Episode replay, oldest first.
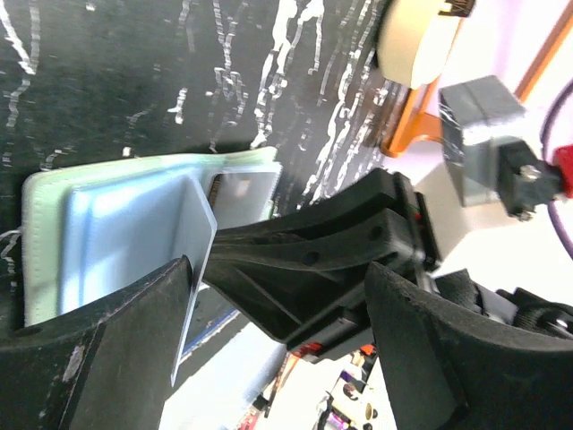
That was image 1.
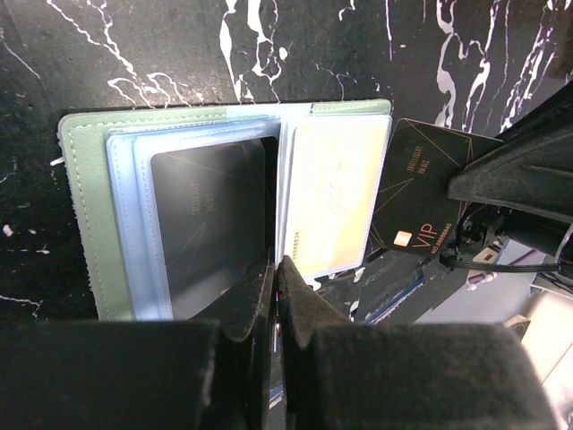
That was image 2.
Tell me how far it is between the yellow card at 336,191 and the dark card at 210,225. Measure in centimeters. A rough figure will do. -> 7 cm
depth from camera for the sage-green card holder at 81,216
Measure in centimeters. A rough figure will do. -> 12 cm
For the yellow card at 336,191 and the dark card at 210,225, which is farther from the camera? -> the yellow card
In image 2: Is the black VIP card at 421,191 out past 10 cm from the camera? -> yep
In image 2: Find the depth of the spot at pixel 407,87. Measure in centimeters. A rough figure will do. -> 20 cm
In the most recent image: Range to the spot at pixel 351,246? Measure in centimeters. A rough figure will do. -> 21 cm
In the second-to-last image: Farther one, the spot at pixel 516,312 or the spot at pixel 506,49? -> the spot at pixel 506,49
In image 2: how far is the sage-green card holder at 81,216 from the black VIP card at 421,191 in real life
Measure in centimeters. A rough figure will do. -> 17 cm
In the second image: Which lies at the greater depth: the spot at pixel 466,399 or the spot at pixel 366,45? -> the spot at pixel 366,45
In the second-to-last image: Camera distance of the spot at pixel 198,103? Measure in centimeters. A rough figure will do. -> 17 cm
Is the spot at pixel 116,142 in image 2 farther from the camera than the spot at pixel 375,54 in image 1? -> nope
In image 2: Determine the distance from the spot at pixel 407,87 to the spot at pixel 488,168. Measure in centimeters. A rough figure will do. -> 7 cm
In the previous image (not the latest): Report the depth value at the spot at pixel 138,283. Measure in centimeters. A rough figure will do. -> 11 cm
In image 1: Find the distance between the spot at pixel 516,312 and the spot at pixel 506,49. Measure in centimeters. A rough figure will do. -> 55 cm
